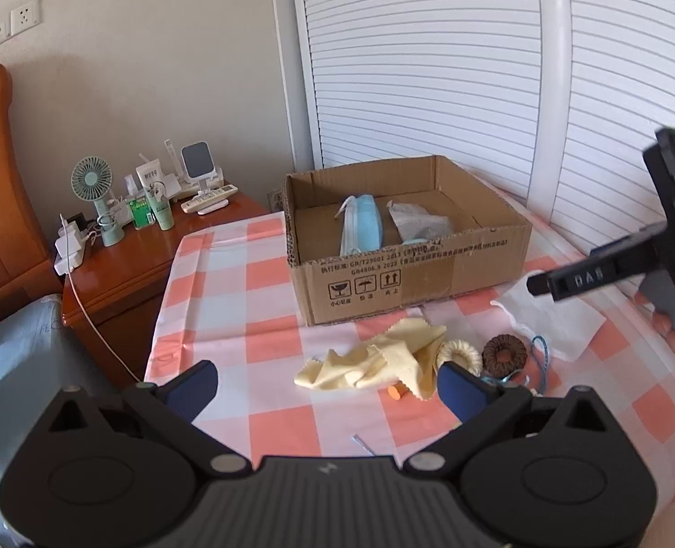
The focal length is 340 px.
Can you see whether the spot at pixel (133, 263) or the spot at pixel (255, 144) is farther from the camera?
the spot at pixel (255, 144)

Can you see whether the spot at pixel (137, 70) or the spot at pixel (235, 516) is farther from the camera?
the spot at pixel (137, 70)

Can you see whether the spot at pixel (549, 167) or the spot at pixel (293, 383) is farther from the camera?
the spot at pixel (549, 167)

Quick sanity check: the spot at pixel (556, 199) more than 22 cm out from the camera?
yes

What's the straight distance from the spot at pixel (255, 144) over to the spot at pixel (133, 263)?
about 58.9 cm

